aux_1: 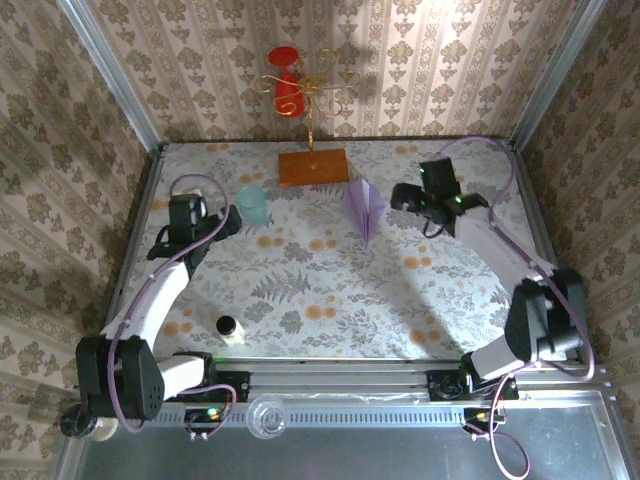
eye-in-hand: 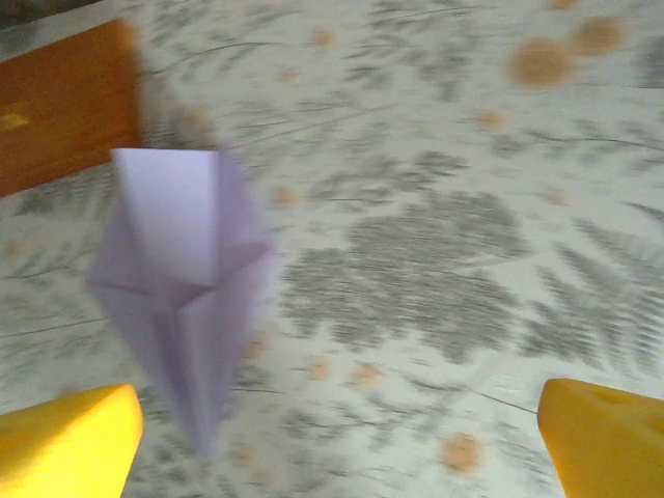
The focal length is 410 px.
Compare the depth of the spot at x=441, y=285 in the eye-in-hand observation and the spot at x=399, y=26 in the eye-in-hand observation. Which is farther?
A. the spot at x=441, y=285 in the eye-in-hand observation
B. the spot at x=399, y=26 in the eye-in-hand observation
B. the spot at x=399, y=26 in the eye-in-hand observation
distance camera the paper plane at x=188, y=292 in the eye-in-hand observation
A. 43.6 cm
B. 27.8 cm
B. 27.8 cm
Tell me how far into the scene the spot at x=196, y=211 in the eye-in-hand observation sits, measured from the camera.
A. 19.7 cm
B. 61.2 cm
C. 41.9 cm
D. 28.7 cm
D. 28.7 cm
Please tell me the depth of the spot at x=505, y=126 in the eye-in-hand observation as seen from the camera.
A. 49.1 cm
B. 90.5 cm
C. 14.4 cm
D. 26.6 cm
D. 26.6 cm
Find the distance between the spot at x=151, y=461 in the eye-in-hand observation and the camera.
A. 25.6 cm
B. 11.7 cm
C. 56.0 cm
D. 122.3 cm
A. 25.6 cm
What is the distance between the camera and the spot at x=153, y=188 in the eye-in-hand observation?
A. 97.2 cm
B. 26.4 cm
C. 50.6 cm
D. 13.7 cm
B. 26.4 cm
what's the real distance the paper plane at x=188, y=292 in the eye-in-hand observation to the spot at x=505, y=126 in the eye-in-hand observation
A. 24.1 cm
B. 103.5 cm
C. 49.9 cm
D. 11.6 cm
A. 24.1 cm
